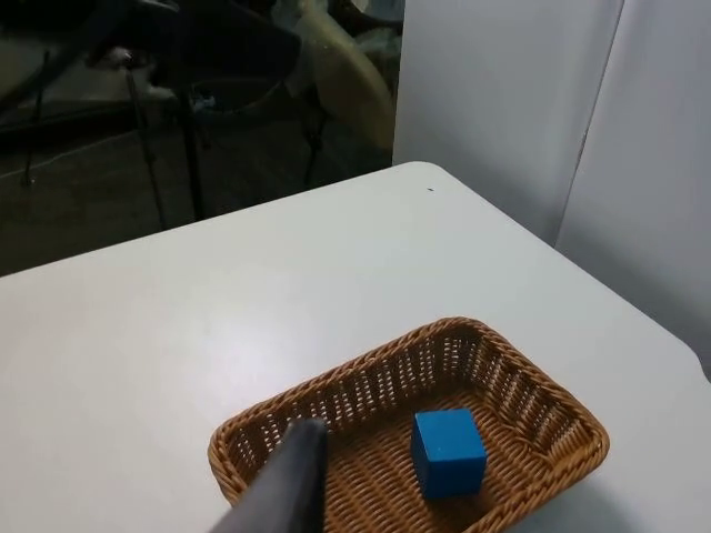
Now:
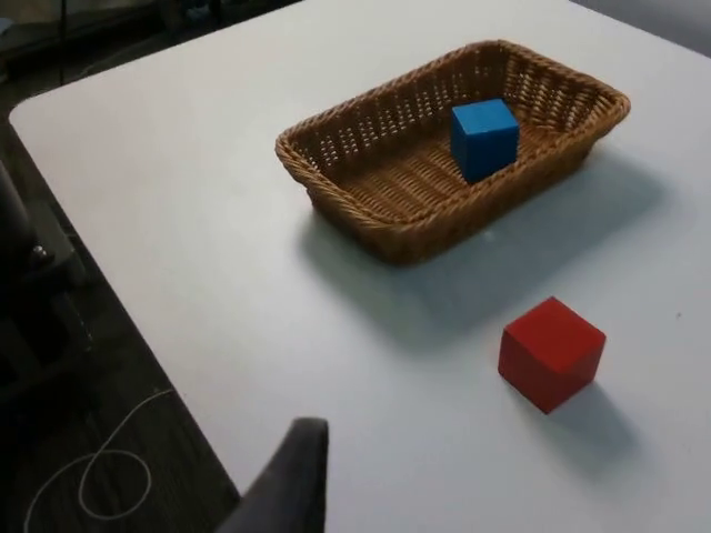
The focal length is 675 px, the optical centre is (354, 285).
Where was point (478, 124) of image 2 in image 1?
[441, 446]
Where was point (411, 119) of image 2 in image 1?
[370, 400]
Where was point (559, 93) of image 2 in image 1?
[532, 399]
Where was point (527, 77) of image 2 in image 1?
[498, 367]
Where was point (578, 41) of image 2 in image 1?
[554, 303]
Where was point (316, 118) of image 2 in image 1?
[262, 407]
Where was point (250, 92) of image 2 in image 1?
[201, 319]
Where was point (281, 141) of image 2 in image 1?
[216, 441]
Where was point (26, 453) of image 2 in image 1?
out of view
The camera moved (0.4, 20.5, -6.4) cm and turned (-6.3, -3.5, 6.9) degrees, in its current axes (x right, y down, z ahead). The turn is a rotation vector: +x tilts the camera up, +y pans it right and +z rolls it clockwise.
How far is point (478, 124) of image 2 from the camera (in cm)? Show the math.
In image 1: (441, 446)
Lens distortion: small
With the camera's turn undone = (441, 446) rotated by (6.3, 3.5, -6.9) degrees = (495, 357)
Parallax in y = 357 - 124 = 233 px
Pixels from centre = 357 - 285 = 72 px
Depth = (focal length * move down - pixels from centre * move ahead) / parallax = (675 * 20.5 - 72 * (-6.4)) / 233 = (13837.5 - (-460.8)) / 233 = 14298.3 / 233 = 61.4 cm
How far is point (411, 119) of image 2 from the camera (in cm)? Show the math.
In image 1: (370, 400)
Lens distortion: small
With the camera's turn undone = (370, 400) rotated by (6.3, 3.5, -6.9) degrees = (420, 320)
Parallax in y = 320 - 119 = 201 px
Pixels from centre = 320 - 285 = 35 px
Depth = (focal length * move down - pixels from centre * move ahead) / parallax = (675 * 20.5 - 35 * (-6.4)) / 201 = (13837.5 - (-224)) / 201 = 14061.5 / 201 = 70.0 cm
